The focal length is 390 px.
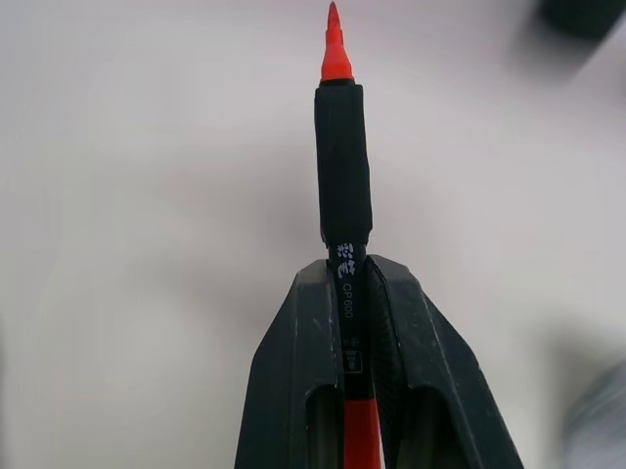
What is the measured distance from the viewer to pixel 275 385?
6.0 centimetres

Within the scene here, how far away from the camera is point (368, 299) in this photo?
0.09 metres

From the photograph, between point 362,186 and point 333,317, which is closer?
point 333,317

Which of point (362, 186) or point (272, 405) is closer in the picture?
point (272, 405)

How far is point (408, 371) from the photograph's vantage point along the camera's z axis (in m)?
0.06

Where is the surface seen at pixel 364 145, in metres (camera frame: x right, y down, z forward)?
(0.013, -0.023, 0.097)

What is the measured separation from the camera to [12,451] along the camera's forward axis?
129 mm

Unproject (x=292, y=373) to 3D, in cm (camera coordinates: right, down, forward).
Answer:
(-0.3, 2.2, 6.0)

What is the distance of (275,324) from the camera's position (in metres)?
0.07

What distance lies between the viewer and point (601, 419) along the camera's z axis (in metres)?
0.14

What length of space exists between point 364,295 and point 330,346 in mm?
27

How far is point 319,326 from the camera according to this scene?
0.07m

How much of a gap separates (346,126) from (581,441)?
0.476 ft

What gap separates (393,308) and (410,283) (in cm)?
1.1

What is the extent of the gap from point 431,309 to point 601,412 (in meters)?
0.13

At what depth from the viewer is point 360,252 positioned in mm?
92

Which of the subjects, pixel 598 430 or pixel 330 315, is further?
pixel 598 430

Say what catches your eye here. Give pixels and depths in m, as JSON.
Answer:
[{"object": "thin marker", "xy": [342, 166], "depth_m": 0.095}]
